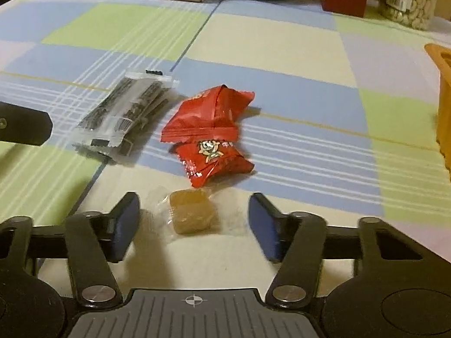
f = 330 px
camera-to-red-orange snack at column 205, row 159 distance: 0.182 metres
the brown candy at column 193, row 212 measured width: 0.022 metres
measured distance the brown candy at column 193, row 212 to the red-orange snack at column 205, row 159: 0.036 metres
